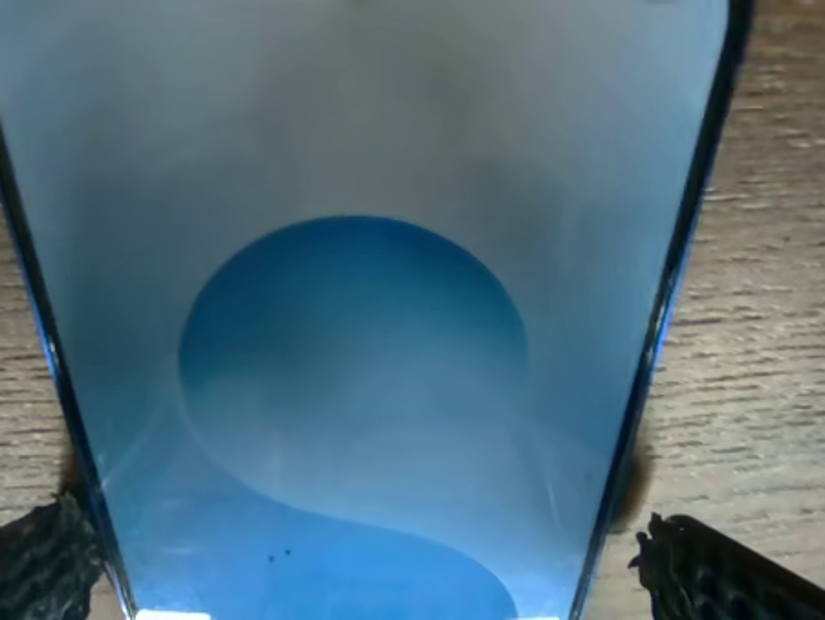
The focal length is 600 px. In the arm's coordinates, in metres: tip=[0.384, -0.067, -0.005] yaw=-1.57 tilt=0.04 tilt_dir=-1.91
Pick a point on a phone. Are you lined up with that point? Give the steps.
Phone: pixel (351, 195)
Going straight down, the gripper lands at: (376, 542)
Offset right in the image ≈ -0.003 m
Offset up in the image ≈ 0.056 m
Image right, in the arm's axes = (cos(yaw), sin(yaw)) = (cos(-1.57), sin(-1.57)) = (0.001, -1.000)
Image up, in the arm's axes = (-sin(yaw), cos(yaw)) = (1.000, 0.001)
Move = offset right * image right + offset up * image up = -0.003 * (0.001, -1.000) + 0.056 * (1.000, 0.001) = (0.056, 0.003) m
Target = tip + move = (0.384, -0.067) + (0.056, 0.003) = (0.440, -0.064) m
Distance to move = sqrt(0.056^2 + 0.003^2) = 0.056 m
Lined up (within 0.02 m)? 0.056 >= 0.02, so no
